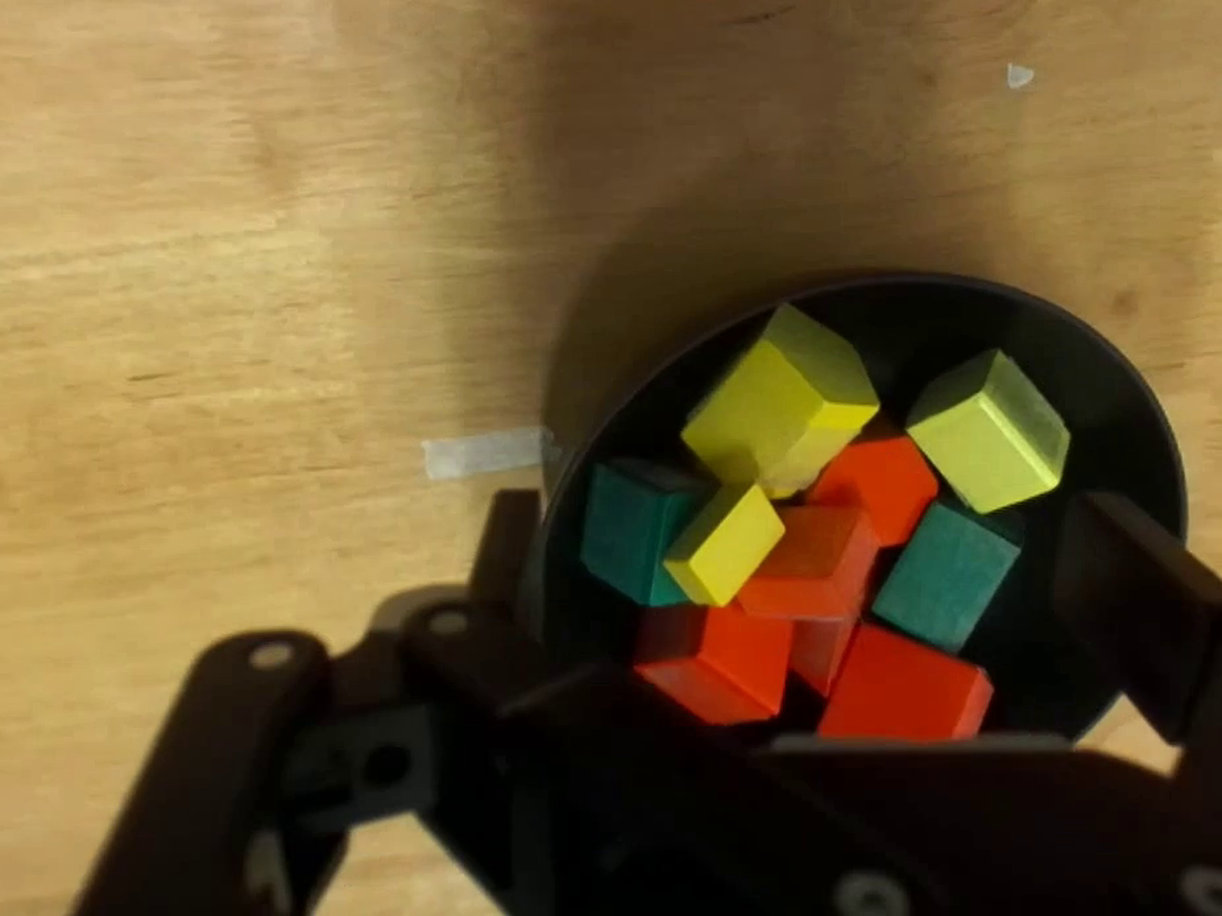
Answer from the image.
Operator: Scanning the photo from its right edge to its left, does the centre come after or before the green block located at 957,558?
Robot: After
Operator: Treating the picture as a map oriented with north at the top, which is further south: the green block located at 957,558 or the red block located at 911,696?
Robot: The red block
Operator: To slide the orange-red block located at 806,584 away from the centre of the photo, which side of it should you push on, left or right?
Robot: Left
Operator: In a coordinate system for this image where y increases upward, would the green block located at 957,558 get a higher y value than the red block located at 911,696?
Robot: Yes
Operator: Suppose the yellow block located at 723,544 and the red block located at 911,696 swapped positions. From the camera's view, which side of the yellow block located at 723,544 would the red block located at 911,696 sit on, right or left?
Robot: Left
Operator: In a mirror-image copy of this picture, where would the red block located at 911,696 be relative to the yellow block located at 723,544: right or left?
Robot: Left
